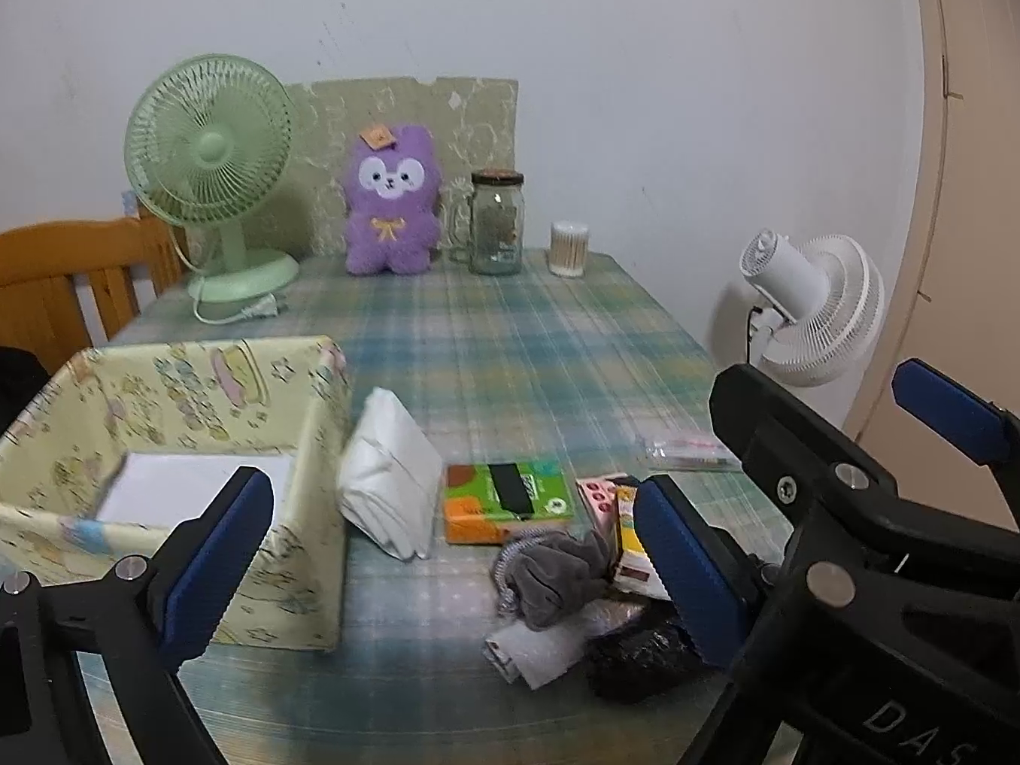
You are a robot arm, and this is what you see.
- Would a hand coming straight in from the left edge of the frame pass the purple plush toy's horizontal position before reaching the green desk fan's?
= no
- Viewed in portrait after an anticlockwise quarter-turn, does the green desk fan lie toward the top or bottom?
= bottom
